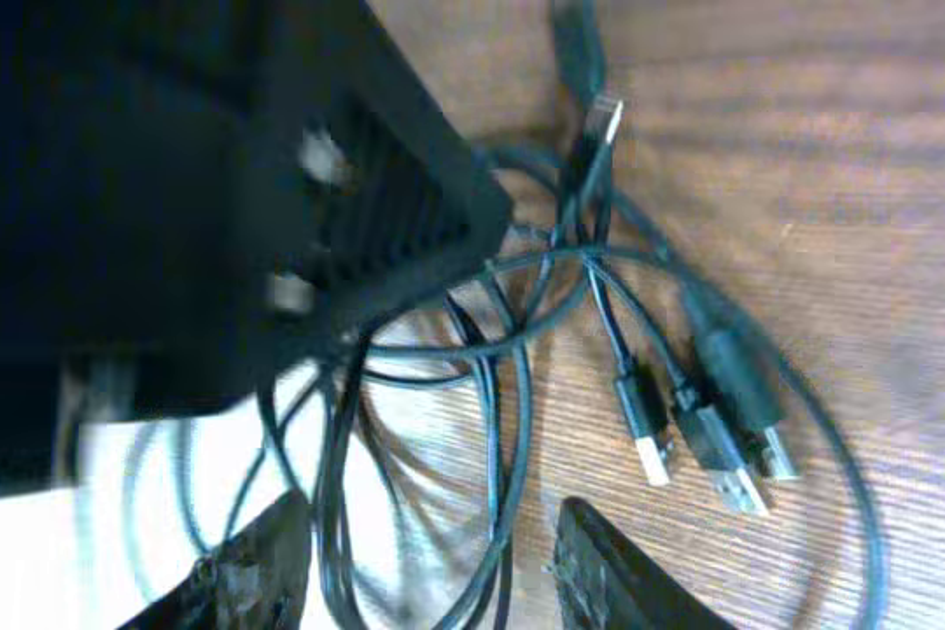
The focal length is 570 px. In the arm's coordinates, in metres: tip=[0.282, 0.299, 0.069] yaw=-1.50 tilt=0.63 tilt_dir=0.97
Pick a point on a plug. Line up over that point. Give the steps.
Plug: pixel (706, 429)
Where the gripper would land: (577, 420)
Error right in the picture ≈ 0.035 m
Error up in the picture ≈ 0.005 m
Picture right, in the arm's axes = (cos(yaw), sin(yaw)) = (cos(-1.50), sin(-1.50)) = (0.071, -0.997)
Picture up, in the arm's axes = (-sin(yaw), cos(yaw)) = (0.997, 0.071)
Move = error right × picture right + error up × picture up = 0.035 × (0.071, -0.997) + 0.005 × (0.997, 0.071) = (0.007, -0.035) m
New position = tip + move = (0.282, 0.299) + (0.007, -0.035) = (0.289, 0.264) m
Length of the move = √(0.007² + (-0.035)²) = 0.036 m
Lined up already (within 0.02 m)? 0.036 ≥ 0.02, so no
